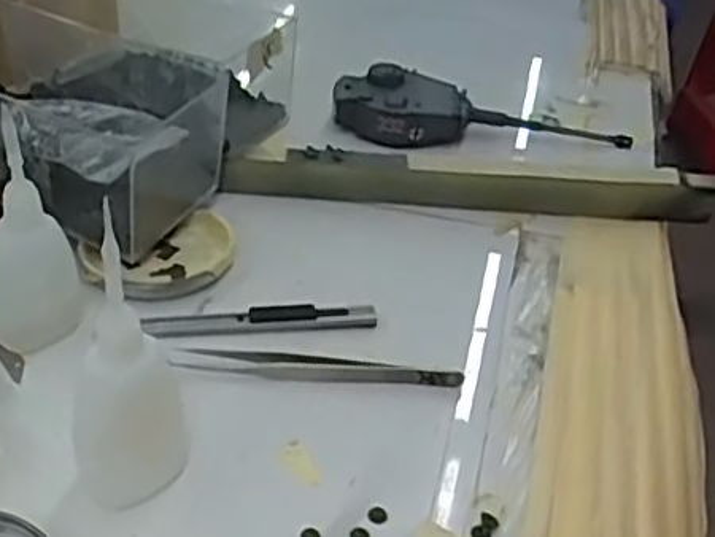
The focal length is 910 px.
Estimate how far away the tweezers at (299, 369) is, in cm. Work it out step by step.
Edge pixels: (170, 360), (463, 377)
Actual size parallel to the image plane ≈ 13.2 cm
Size in pixels = √((463 - 170)² + (377 - 360)²) = 293 px
Depth = focal length · actual size / size in pixels = 910 · 13.2 / 293 = 41.0 cm
